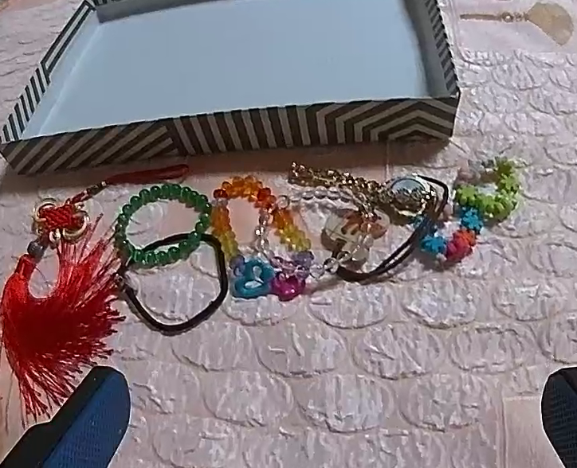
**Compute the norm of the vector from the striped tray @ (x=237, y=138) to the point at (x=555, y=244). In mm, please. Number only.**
203

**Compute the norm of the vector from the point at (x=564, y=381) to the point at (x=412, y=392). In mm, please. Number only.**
131

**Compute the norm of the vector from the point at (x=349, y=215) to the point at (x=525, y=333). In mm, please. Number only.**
118

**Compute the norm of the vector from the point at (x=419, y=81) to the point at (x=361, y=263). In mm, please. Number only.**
155

